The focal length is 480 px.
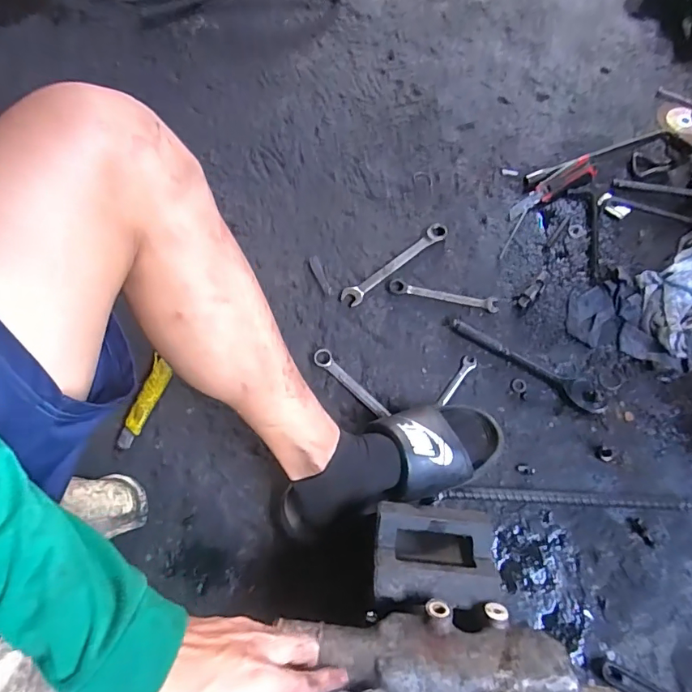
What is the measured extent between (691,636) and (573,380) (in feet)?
1.095

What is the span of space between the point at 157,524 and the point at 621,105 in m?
1.084

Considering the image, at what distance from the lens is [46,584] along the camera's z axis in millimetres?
283

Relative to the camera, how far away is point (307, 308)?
777 mm

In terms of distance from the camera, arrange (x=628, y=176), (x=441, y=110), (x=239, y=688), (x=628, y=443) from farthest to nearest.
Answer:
(x=441, y=110) → (x=628, y=176) → (x=628, y=443) → (x=239, y=688)

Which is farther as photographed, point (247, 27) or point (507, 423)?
point (247, 27)

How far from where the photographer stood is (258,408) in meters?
0.500

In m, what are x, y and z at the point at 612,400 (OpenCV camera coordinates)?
(0.389, 0.080, 0.696)

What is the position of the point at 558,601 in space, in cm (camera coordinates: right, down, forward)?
(26.5, 31.8, 59.4)

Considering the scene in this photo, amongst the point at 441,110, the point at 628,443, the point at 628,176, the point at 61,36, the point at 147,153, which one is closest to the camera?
the point at 147,153

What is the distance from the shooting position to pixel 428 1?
109.2 centimetres

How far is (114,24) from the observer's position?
3.604ft

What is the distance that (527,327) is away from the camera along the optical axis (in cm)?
75.0

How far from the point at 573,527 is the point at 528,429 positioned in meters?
0.137

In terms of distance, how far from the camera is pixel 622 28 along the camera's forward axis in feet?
3.367

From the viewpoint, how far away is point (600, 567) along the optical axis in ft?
2.008

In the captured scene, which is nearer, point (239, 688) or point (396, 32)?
point (239, 688)

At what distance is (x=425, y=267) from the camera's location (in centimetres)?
78.9

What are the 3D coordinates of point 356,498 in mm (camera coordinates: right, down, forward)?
(13, 185, 577)

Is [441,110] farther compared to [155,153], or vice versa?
[441,110]

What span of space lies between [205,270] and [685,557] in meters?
0.675

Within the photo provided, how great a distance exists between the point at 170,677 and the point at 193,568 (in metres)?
0.335

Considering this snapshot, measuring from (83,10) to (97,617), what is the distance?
1289 mm
